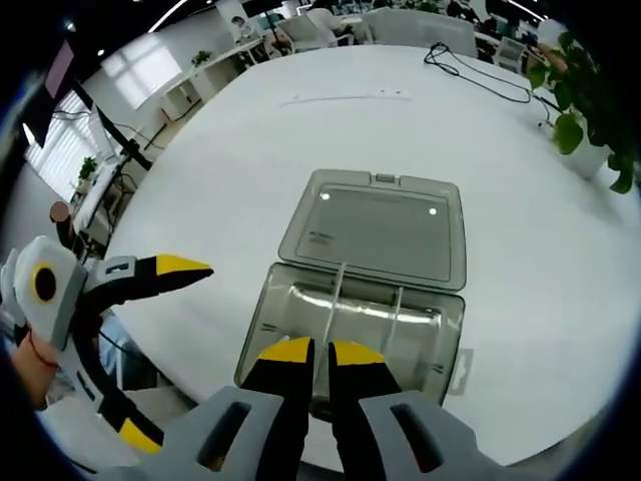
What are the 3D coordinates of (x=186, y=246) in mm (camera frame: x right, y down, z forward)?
(-209, 1, 284)

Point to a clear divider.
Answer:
(333, 302)

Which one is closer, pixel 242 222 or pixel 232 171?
pixel 242 222

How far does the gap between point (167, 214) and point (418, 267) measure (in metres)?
0.428

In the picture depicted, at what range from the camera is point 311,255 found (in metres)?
0.192

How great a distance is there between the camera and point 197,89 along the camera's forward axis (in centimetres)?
241.3

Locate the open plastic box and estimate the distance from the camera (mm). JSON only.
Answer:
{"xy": [262, 321], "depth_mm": 170}

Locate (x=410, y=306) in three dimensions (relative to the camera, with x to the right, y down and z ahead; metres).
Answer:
(0.081, 0.055, 0.175)

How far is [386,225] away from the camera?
0.195 m

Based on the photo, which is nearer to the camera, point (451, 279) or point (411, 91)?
point (451, 279)

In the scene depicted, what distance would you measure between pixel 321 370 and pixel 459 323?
0.125m

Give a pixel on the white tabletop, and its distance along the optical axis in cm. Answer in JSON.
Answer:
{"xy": [201, 170], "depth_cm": 36.6}

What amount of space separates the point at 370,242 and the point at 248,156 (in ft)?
0.901

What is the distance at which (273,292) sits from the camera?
0.182 meters

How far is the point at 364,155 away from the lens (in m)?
0.272

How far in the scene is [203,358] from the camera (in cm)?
20.0

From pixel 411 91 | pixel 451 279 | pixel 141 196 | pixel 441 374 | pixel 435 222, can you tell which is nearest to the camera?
pixel 441 374

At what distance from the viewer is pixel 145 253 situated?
1.024 feet

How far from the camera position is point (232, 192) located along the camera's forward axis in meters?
0.305

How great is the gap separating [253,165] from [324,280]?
23.9 cm
